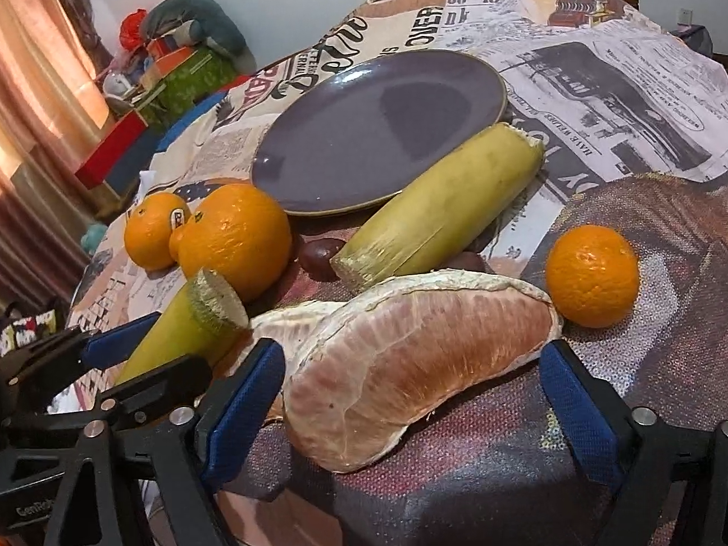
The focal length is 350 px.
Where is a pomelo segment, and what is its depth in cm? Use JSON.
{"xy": [415, 374], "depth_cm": 10.0}
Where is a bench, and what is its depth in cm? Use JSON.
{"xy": [673, 275], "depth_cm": 11.7}
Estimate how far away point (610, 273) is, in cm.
10.0
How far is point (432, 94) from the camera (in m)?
0.241
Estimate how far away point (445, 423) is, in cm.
10.6
